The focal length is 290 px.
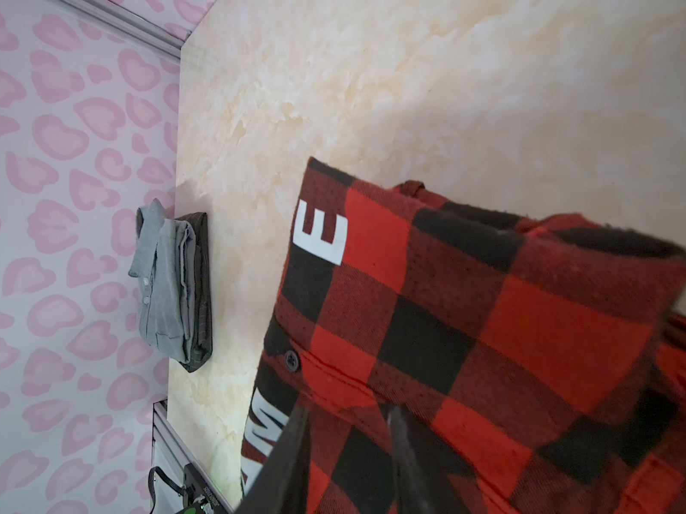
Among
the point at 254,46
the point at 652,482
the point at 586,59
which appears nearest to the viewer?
the point at 652,482

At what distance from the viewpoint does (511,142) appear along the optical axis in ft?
0.546

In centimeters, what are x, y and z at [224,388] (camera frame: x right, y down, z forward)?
(-16.9, 17.6, 41.4)

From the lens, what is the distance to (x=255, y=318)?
1.183 feet

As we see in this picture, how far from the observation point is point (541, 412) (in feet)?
0.345

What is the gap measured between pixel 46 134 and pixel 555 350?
2.502 ft

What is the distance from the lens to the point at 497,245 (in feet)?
0.308

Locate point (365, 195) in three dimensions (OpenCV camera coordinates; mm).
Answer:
(10, -26, 130)

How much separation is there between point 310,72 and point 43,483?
2.596ft

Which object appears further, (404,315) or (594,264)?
(404,315)

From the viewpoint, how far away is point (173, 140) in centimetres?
65.5

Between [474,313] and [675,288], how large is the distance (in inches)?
2.06

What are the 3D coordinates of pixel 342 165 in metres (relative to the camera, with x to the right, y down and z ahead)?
(0.000, -0.078, 0.262)

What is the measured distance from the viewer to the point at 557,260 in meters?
0.083

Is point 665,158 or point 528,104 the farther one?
point 528,104

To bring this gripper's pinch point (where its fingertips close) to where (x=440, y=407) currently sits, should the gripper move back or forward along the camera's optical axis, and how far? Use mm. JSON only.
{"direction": "forward", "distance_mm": 39}

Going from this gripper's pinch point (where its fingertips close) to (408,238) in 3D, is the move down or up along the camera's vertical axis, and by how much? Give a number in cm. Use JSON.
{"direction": "up", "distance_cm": 5.8}

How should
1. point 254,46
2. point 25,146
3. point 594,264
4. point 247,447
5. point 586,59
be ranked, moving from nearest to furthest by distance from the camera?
1. point 594,264
2. point 586,59
3. point 247,447
4. point 254,46
5. point 25,146

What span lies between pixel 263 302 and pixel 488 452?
277 millimetres

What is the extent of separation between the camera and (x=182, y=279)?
429mm

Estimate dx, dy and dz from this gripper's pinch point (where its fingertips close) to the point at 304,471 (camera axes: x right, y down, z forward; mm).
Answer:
(-11, 5, -14)

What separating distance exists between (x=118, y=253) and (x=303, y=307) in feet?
2.011

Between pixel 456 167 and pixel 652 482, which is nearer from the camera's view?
pixel 652 482

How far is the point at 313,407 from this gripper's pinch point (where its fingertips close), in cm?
9.1

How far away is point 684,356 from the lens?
0.336 ft

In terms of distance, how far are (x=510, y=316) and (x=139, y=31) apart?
0.799 metres

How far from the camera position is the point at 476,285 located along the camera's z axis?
0.104 m
